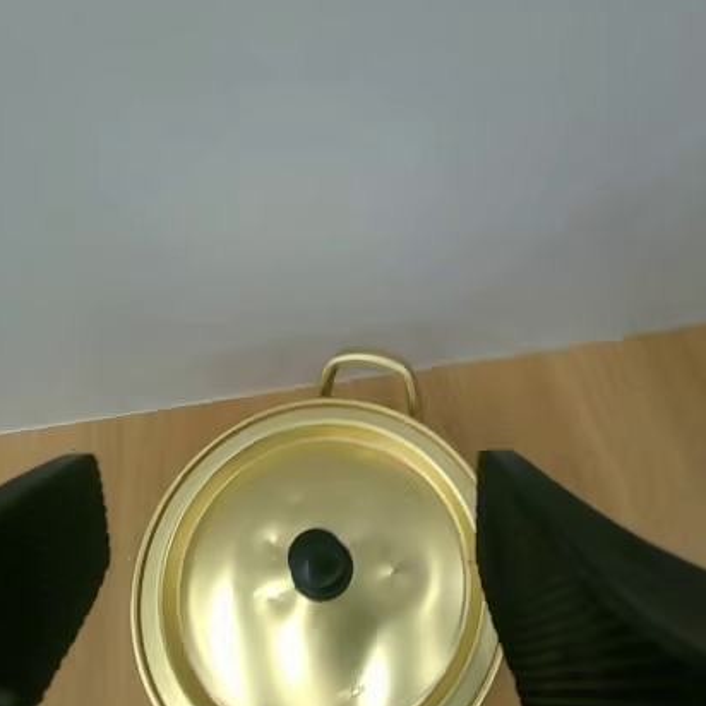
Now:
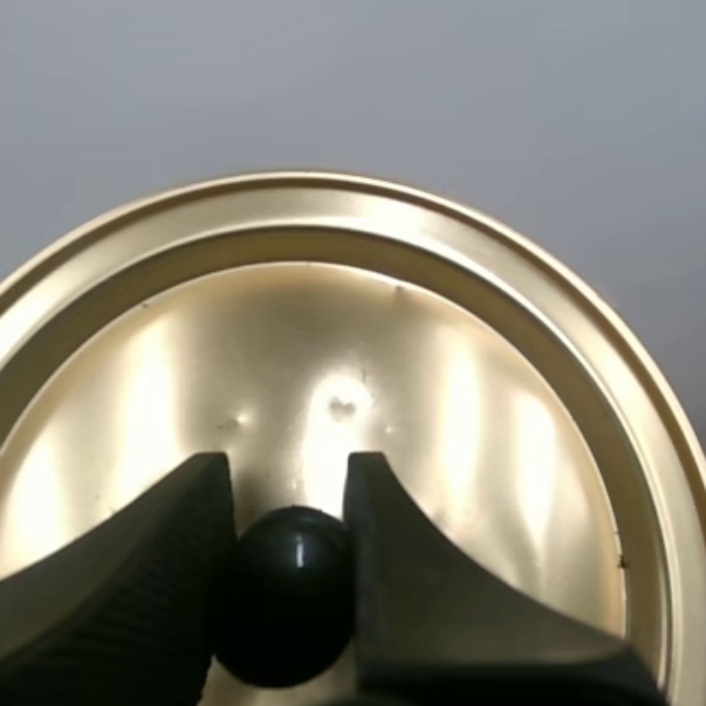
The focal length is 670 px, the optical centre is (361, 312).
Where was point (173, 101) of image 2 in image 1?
out of view
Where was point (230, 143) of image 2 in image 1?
out of view
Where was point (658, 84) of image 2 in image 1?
out of view
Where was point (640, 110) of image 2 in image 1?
out of view
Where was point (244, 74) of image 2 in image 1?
out of view
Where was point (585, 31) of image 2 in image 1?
out of view
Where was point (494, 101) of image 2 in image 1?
out of view
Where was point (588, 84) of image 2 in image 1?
out of view
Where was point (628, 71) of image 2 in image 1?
out of view
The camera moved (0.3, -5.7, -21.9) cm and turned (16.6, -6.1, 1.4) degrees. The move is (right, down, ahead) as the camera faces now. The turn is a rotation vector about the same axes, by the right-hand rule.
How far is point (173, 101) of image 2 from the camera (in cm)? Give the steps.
Same point in image 1: out of view, so can't triangulate
Depth by eye: about 33.0 cm
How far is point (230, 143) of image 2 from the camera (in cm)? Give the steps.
Same point in image 1: out of view, so can't triangulate
Depth by eye: about 34.7 cm
